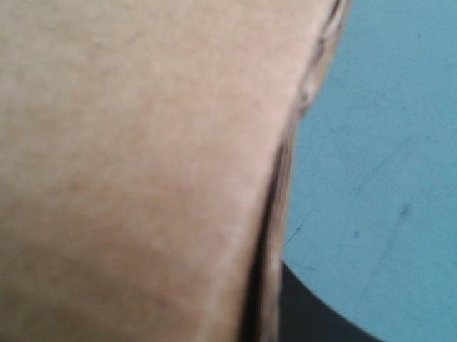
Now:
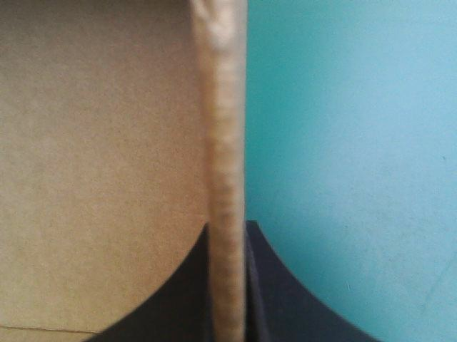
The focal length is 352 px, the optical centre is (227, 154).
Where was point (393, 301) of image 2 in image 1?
[326, 180]
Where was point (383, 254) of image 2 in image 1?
[326, 125]
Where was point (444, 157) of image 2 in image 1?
[418, 34]
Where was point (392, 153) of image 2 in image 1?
[362, 15]
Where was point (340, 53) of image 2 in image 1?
out of view
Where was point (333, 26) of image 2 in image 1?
out of view
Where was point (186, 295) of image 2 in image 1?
on the gripper
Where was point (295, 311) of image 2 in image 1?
on the gripper
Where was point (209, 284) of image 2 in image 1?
on the gripper
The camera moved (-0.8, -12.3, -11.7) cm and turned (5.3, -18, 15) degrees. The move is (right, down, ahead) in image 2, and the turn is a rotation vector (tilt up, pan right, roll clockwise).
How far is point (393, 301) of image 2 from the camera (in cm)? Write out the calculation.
Same point in image 1: (326, 180)
Lens distortion: small
With the camera's turn undone = (326, 180) rotated by (-5.3, 18, -15) degrees = (471, 172)
Shift in y = 172 - 301 = -129 px
Pixels from centre = 172 - 154 = 18 px
Depth = (focal length × move down - pixels from centre × move ahead) / shift = (352 × (-12.3) - 18 × (-11.7)) / (-129) = (-4329.6 - (-210.6)) / (-129) = -4119 / (-129) = 31.9 cm
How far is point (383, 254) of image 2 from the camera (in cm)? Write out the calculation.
Same point in image 1: (326, 125)
Lens distortion: small
With the camera's turn undone = (326, 125) rotated by (-5.3, 18, -15) degrees = (450, 112)
Shift in y = 112 - 254 = -142 px
Pixels from centre = 112 - 154 = -42 px
Depth = (focal length × move down - pixels from centre × move ahead) / shift = (352 × (-12.3) - (-42) × (-11.7)) / (-142) = (-4329.6 - 491.4) / (-142) = -4821 / (-142) = 34.0 cm
